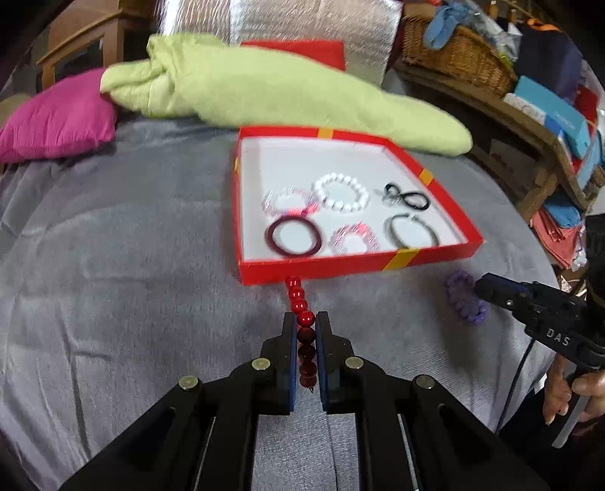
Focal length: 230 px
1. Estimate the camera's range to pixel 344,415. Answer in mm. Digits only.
126
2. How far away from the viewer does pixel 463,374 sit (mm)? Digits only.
147
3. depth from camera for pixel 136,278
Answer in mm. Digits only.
163
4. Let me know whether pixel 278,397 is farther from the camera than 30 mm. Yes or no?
Yes
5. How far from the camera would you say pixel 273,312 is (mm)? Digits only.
166
